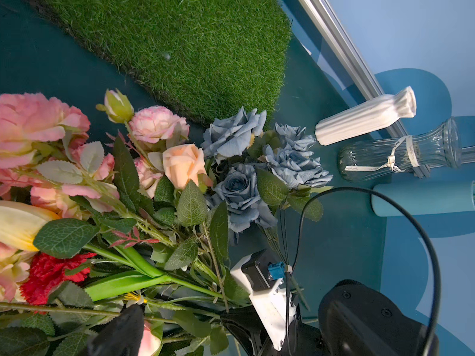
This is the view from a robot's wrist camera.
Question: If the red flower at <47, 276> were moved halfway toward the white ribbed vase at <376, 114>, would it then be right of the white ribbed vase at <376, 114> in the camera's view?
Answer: no

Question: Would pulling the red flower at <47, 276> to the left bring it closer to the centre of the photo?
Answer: no

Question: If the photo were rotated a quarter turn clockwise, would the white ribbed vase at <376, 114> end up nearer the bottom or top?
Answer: bottom

